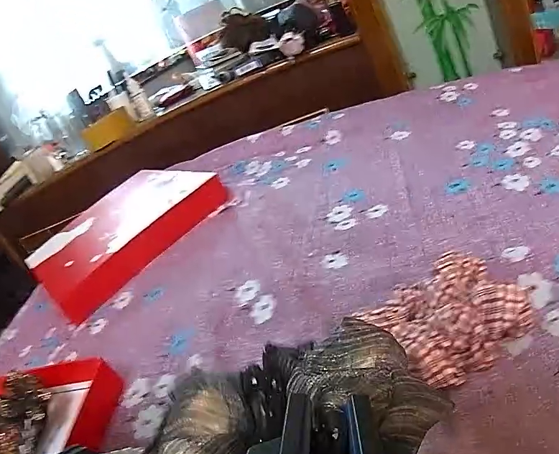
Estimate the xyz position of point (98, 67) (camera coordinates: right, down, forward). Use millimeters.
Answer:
(-469, -421, 1023)

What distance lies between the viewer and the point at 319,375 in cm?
12.6

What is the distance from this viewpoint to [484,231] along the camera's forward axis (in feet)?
0.926

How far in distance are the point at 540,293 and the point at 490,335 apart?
0.060m

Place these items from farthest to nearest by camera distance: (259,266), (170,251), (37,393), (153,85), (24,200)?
(24,200) > (153,85) > (170,251) > (259,266) > (37,393)

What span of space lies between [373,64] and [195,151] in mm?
371

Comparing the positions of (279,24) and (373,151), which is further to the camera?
(279,24)

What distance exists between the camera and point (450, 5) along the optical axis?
2.484ft

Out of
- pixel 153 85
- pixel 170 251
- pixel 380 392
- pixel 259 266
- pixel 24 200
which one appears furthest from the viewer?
pixel 24 200

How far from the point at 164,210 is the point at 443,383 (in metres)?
0.375

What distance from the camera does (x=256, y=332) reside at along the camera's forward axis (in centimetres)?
29.4

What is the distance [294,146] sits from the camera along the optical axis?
1.921 feet

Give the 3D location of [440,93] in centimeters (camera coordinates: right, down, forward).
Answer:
(21.0, -18.5, 54.9)

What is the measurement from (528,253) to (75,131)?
36.87 inches

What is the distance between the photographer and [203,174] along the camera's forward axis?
53.4cm

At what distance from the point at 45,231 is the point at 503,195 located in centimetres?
113.8

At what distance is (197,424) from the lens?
12.4 cm

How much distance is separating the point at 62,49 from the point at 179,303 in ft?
3.259

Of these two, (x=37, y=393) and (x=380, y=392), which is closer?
(x=380, y=392)

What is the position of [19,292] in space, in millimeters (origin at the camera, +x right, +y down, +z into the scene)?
(-802, 168, 1178)

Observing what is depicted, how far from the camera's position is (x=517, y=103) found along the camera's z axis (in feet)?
1.461

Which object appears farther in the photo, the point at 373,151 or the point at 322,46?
the point at 322,46

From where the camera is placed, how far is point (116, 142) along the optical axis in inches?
34.01
